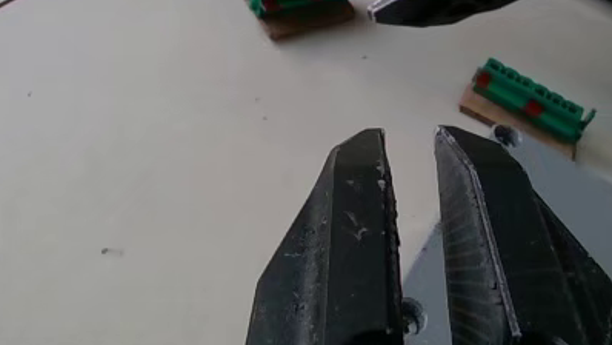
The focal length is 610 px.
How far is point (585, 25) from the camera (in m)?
0.314
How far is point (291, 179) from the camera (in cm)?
20.7
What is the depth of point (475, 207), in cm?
7.3
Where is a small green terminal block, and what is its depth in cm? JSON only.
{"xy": [512, 91], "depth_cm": 24.2}
